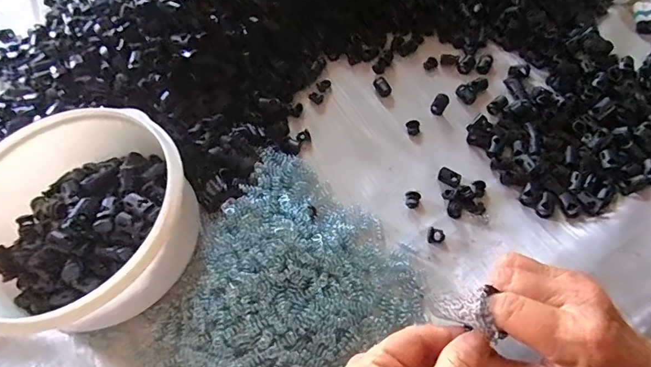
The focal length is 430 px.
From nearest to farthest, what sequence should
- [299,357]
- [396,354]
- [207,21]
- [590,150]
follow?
[396,354]
[299,357]
[590,150]
[207,21]

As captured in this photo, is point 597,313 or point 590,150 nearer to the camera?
point 597,313

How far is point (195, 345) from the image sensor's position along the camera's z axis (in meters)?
0.315

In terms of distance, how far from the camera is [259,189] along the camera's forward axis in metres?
0.369

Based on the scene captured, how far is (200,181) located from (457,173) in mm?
230

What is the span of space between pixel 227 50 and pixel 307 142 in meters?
0.116

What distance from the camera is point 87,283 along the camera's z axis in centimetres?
31.0

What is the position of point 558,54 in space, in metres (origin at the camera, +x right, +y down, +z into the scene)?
(0.225, -0.124, 0.396)

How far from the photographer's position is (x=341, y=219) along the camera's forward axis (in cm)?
35.8

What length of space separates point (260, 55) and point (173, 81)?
0.294ft

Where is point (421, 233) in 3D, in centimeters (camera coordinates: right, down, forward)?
(8.0, 4.1, 35.1)

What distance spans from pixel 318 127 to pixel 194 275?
17.4cm

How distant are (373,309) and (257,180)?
14.4 centimetres

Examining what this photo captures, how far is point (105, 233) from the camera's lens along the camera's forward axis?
0.315 meters

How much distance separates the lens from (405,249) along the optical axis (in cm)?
34.5

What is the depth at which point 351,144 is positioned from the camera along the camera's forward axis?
1.327 ft

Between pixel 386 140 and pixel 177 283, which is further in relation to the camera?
pixel 386 140

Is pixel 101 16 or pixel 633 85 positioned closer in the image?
pixel 633 85

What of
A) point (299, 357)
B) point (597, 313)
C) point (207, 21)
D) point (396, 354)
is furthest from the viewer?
point (207, 21)

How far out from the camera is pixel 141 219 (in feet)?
1.014

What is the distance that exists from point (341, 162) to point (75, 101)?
25.2 cm

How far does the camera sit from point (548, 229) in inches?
13.19

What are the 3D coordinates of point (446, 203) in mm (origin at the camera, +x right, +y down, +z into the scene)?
(104, 17, 360)
